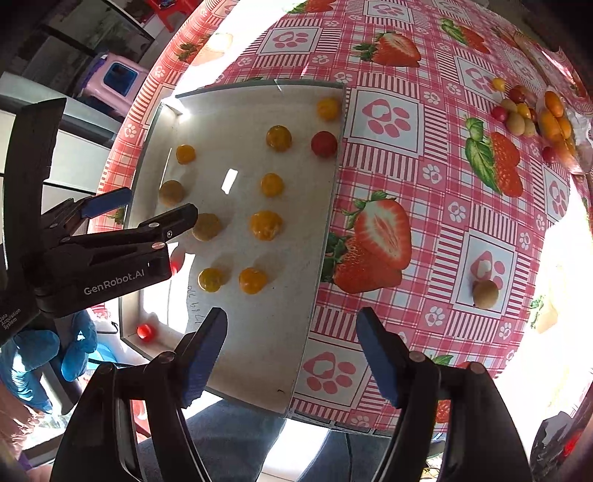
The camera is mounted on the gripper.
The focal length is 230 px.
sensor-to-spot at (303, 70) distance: 20.0 centimetres.
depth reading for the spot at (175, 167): 23.0 centimetres.
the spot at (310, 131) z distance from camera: 19.7 centimetres.
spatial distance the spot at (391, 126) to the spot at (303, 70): 12.2 centimetres.
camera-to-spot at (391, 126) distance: 18.2 centimetres.
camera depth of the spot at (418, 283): 18.0 centimetres.
